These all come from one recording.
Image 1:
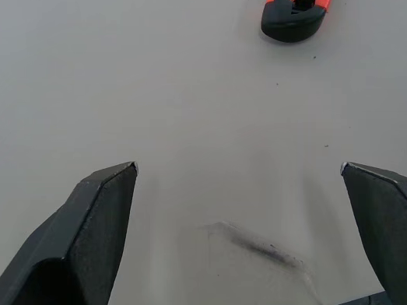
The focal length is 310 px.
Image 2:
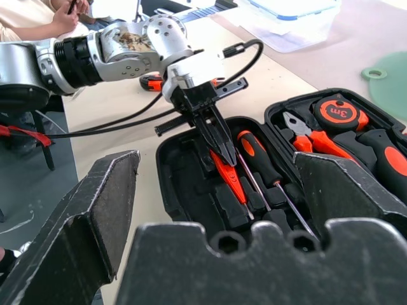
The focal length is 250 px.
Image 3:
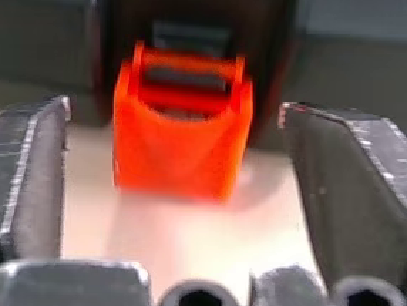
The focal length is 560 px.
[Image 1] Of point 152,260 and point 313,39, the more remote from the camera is point 313,39.
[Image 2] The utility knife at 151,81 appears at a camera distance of 0.44 metres.
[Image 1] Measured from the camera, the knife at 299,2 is 0.18 metres away.
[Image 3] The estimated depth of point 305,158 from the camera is 0.11 metres.
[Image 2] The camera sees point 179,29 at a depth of 0.29 metres.
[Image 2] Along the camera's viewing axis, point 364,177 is 0.07 metres out.
